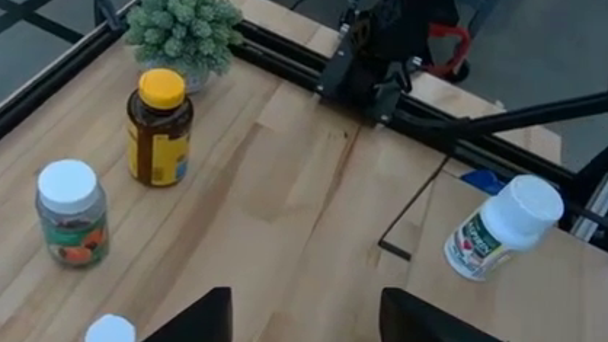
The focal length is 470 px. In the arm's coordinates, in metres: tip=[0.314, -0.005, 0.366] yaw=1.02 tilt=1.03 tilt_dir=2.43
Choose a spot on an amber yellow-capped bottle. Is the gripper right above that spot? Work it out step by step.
Amber yellow-capped bottle: pixel (159, 108)
Where the gripper would land: below the image
Error right in the image: about -0.067 m
Error up in the image: about 0.347 m
Image right, in the arm's axes = (cos(yaw), sin(yaw)) = (cos(1.02), sin(1.02)) = (0.523, 0.852)
Image up, in the arm's axes = (-sin(yaw), cos(yaw)) = (-0.852, 0.523)
Move = error right * image right + error up * image up = -0.067 * (0.523, 0.852) + 0.347 * (-0.852, 0.523) = (-0.331, 0.124) m
New position = tip + move = (0.314, -0.005) + (-0.331, 0.124) = (-0.017, 0.119) m
Length of the move = sqrt((-0.331)^2 + 0.124^2) = 0.353 m
Lined up (within 0.02 m)? 0.353 >= 0.02, so no
